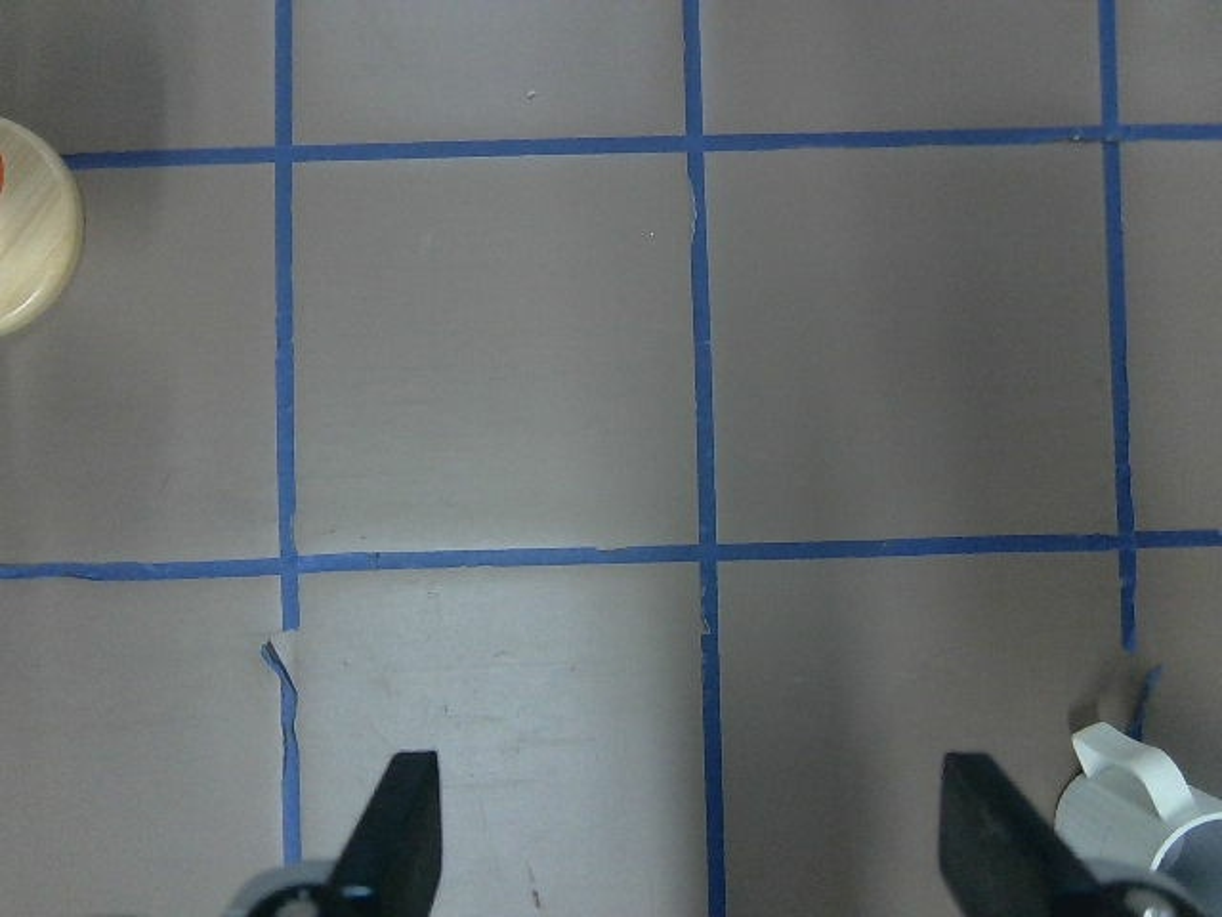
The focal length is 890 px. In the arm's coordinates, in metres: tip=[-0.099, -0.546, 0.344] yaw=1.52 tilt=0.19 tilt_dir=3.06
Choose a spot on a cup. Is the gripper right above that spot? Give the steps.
Cup: pixel (1131, 812)
Going straight down, the gripper lands at: (641, 608)
Offset right in the image ≈ 0.240 m
Offset up in the image ≈ -0.100 m
Image right, in the arm's axes = (cos(yaw), sin(yaw)) = (cos(1.52), sin(1.52)) = (0.051, 0.999)
Image up, in the arm's axes = (-sin(yaw), cos(yaw)) = (-0.999, 0.051)
Move = offset right × image right + offset up × image up = 0.240 × (0.051, 0.999) + (-0.100) × (-0.999, 0.051) = (0.112, 0.235) m
Goal = tip + move = (-0.099, -0.546) + (0.112, 0.235) = (0.013, -0.311) m
Distance to move = √(0.112² + 0.235²) = 0.260 m
Lined up (within 0.02 m)? 0.260 ≥ 0.02, so no
